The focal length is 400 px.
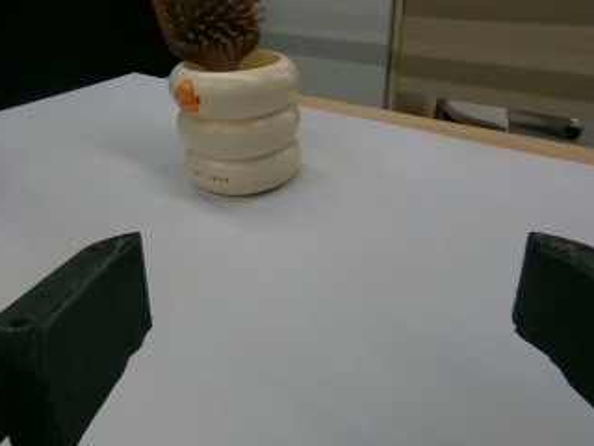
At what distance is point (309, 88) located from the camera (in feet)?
5.612

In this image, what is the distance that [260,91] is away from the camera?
29.2cm

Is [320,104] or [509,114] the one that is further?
[509,114]

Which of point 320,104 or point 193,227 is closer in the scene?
point 193,227

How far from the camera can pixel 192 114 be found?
0.297 metres

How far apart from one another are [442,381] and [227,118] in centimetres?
22.1

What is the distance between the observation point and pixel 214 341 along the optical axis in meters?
0.215

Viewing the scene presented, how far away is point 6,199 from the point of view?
346mm

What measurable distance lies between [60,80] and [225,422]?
3.275ft

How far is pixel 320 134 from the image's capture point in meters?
0.444

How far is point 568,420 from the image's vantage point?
17.3cm

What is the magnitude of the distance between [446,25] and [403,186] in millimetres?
1212

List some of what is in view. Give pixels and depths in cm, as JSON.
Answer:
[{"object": "cream ringed cup", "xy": [238, 123], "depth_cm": 30.2}, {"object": "brown wooden hairbrush", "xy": [206, 32], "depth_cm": 30.6}]

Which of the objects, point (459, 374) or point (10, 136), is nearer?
point (459, 374)

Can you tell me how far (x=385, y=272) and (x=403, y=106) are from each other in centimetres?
153.3

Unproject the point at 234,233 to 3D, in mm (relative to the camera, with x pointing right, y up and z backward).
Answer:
(-45, -8, -296)

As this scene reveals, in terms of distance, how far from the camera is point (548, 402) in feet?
0.591

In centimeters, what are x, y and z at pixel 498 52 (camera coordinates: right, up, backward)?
(63.4, 53.5, -126.7)
